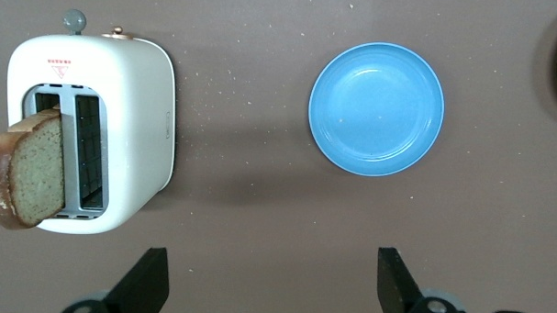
The slice near (x=31, y=146) lies roughly 30 cm from the fingertips.
Lining the jaws up with the toaster near (x=111, y=82) requires a translation of 18 cm left and 8 cm up.
In this camera frame, the fingers aim at the blue plate near (x=376, y=109) once they move up.
Compared with the jaws, the blue plate near (x=376, y=109) is off to the right.
Looking down the gripper's axis, the fingertips are behind the blue plate near (x=376, y=109) by 38 cm.
The axial distance from the jaws to the toaster near (x=111, y=82) is 21 cm.
